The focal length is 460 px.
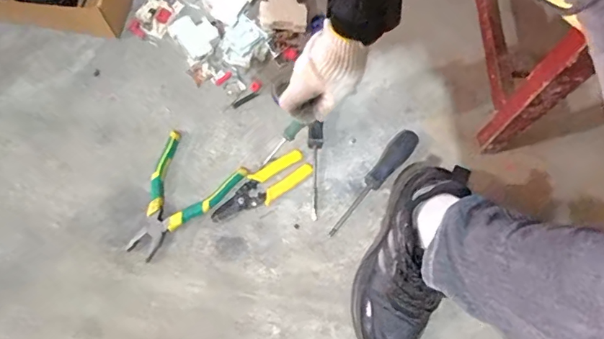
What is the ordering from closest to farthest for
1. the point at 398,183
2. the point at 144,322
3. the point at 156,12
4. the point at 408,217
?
1. the point at 408,217
2. the point at 144,322
3. the point at 398,183
4. the point at 156,12

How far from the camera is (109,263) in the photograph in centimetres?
66.5

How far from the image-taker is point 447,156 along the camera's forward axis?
73.3 cm

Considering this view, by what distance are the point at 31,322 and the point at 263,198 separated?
36.7 cm

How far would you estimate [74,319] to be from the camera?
0.639 m

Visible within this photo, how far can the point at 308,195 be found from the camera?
2.269ft

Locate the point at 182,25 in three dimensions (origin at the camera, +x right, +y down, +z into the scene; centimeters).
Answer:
(-20.1, -24.2, 77.0)

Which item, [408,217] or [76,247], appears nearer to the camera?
[408,217]

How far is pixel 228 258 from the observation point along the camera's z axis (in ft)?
2.181

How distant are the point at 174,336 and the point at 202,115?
34.0cm

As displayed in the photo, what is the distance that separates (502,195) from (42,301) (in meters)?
0.699

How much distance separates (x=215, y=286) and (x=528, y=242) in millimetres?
433

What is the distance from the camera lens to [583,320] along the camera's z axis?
0.942 ft

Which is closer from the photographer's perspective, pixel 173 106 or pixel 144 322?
pixel 144 322

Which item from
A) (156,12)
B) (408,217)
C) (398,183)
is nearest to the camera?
(408,217)

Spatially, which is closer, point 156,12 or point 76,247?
point 76,247

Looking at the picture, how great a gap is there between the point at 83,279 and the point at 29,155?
237 mm

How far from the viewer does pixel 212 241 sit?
0.671 metres

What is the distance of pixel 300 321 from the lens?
632 millimetres

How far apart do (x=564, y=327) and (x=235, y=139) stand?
0.538m

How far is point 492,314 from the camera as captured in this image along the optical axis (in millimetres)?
391

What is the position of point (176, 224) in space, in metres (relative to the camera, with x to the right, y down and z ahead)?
(-0.182, 0.081, 0.665)

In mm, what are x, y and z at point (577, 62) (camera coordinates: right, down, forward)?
(287, -112, 475)
